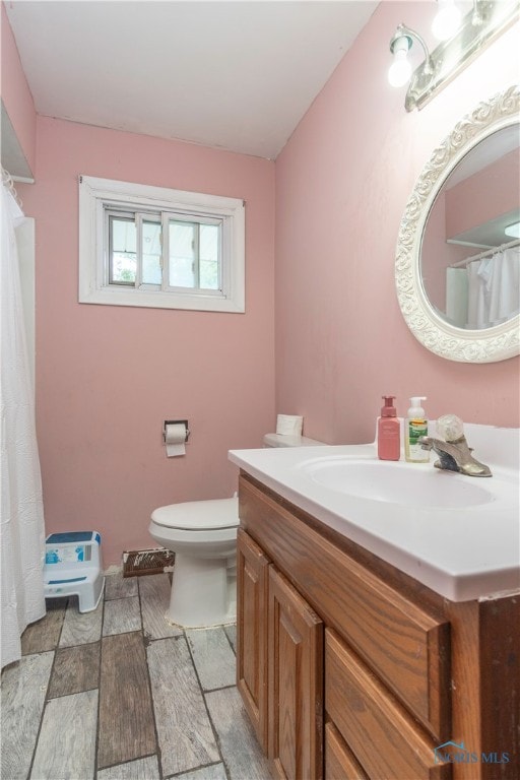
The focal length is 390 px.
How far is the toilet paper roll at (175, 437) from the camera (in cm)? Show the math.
Endpoints: (176, 422), (175, 457)
Real span ~ 19.6 cm
Span in the image = sqrt((176 - 175)**2 + (457 - 422)**2) = 35 px
Distance = focal length * real span / span in the image = 390 * 19.6 / 35 = 218.4 cm
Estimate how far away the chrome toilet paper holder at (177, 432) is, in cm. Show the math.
Endpoints: (162, 432), (189, 432)
Real span ~ 15.4 cm
Span in the image = 189 - 162 = 27 px
Distance = focal length * real span / span in the image = 390 * 15.4 / 27 = 222.4 cm
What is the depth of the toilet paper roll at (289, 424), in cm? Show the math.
Endpoints: (276, 425), (302, 425)
Real span ~ 13.6 cm
Span in the image = 302 - 276 = 26 px
Distance = focal length * real span / span in the image = 390 * 13.6 / 26 = 204.0 cm
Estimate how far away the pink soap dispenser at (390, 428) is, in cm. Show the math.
Endpoints: (388, 396), (388, 461)
Real span ~ 18.4 cm
Span in the image = 461 - 396 = 65 px
Distance = focal length * real span / span in the image = 390 * 18.4 / 65 = 110.4 cm
